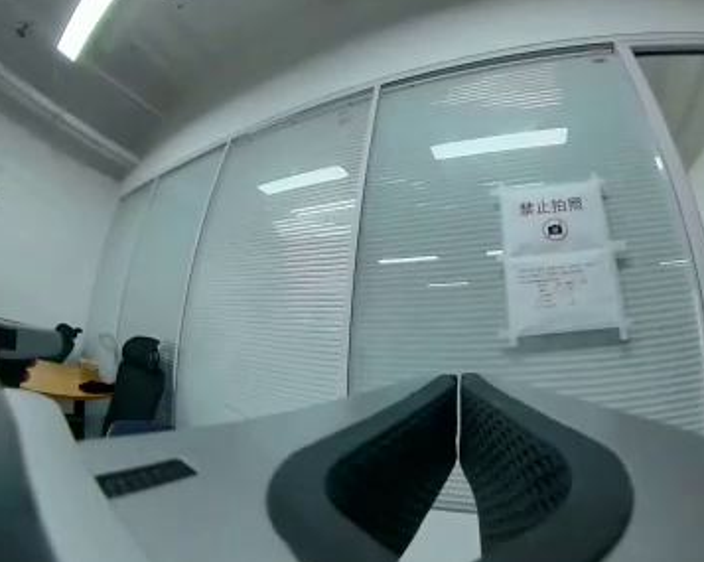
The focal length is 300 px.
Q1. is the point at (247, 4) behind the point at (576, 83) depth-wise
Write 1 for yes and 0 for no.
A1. 1

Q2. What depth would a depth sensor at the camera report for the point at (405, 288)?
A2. 0.93m

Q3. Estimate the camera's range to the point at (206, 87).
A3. 2.45m

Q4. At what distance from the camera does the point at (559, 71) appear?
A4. 0.75m

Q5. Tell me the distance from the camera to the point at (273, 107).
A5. 1.66m

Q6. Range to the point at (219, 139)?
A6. 1.92m

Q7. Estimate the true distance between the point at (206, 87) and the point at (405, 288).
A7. 2.77m

